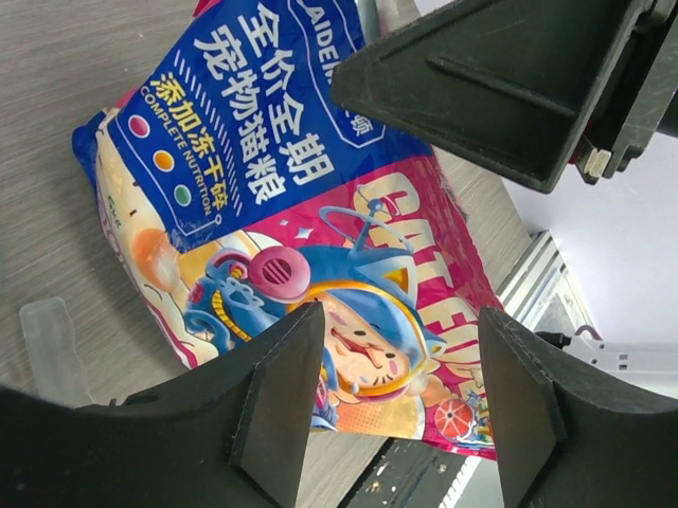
What is the remaining forward travel for the fingers to reach the pet food bag at 278,206?
1: 2 inches
2: 3 inches
Answer: 2
I need to center on the pet food bag at 278,206. Shift left or right?
1: left
2: right
Answer: 1
